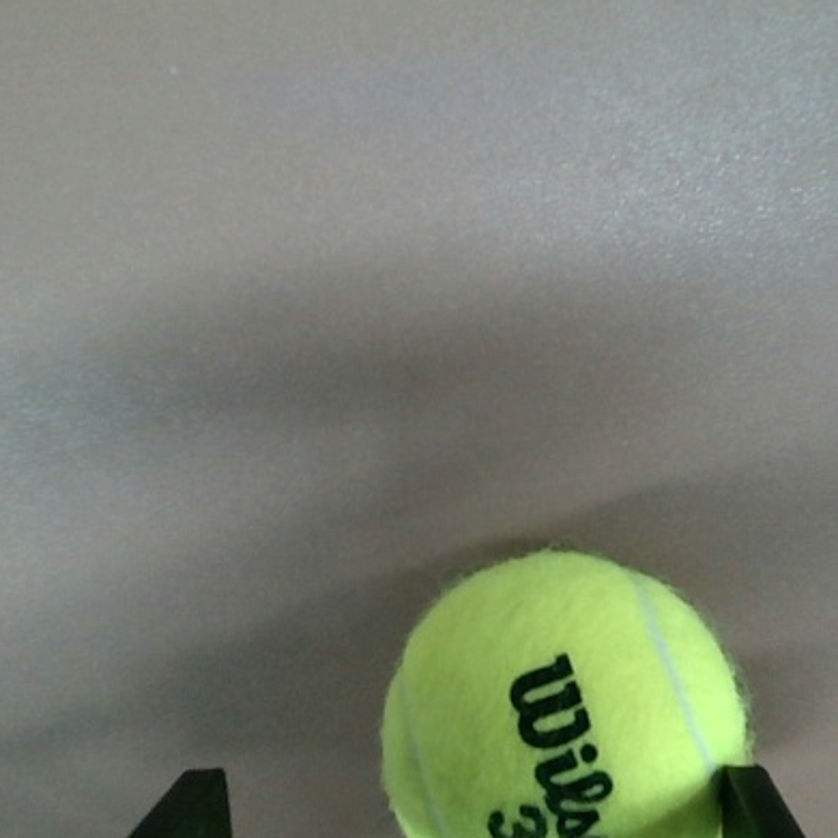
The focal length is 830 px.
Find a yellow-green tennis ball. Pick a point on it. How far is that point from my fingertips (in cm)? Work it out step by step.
Where the fingertips would meet: at (474, 783), depth: about 16.4 cm
Yellow-green tennis ball: at (564, 718), depth: about 13.9 cm
Forward = object depth - fingertip depth = 13.9 - 16.4 = -2.5 cm
Right of the fingertips: about 1.7 cm
Down from the fingertips: about -2.0 cm
Distance = sqrt(forward^2 + right^2 + down^2) = sqrt((-2.5)^2 + 1.7^2 + (-2.0)^2) = 3.6 cm
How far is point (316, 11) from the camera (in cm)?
16.0
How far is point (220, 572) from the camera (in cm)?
18.6
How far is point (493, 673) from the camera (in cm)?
14.3
